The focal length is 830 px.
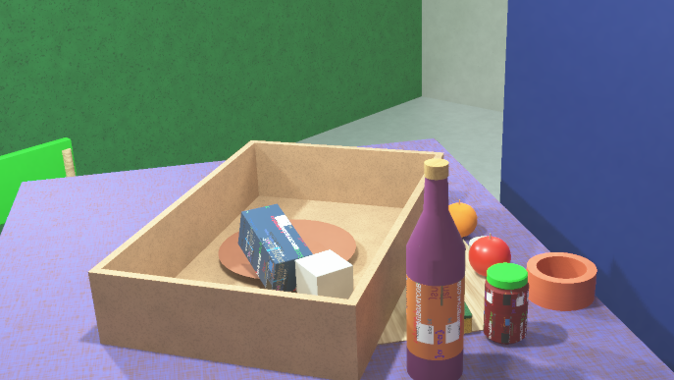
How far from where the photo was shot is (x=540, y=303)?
4.204ft

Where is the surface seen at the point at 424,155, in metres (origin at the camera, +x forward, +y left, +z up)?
(1.596, -0.167, 0.066)

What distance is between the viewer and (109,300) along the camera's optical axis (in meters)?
1.19

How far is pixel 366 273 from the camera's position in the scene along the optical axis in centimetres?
114.9

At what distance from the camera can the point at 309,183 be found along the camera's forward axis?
169.3cm

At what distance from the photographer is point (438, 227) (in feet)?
3.39

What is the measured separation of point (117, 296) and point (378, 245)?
50.1cm

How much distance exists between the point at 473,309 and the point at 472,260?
10.7cm

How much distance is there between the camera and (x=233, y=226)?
5.251ft

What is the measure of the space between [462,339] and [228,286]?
32.3 cm

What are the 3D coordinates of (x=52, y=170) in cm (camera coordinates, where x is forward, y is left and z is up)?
(240.7, 82.7, 5.7)

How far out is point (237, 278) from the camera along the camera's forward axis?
4.594ft

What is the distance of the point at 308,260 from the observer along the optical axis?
1.28 m

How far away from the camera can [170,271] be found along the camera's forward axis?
1.39 metres

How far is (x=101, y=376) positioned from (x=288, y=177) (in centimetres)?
66.4

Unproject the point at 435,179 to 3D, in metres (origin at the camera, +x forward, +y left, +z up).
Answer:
(1.017, -0.120, 0.013)
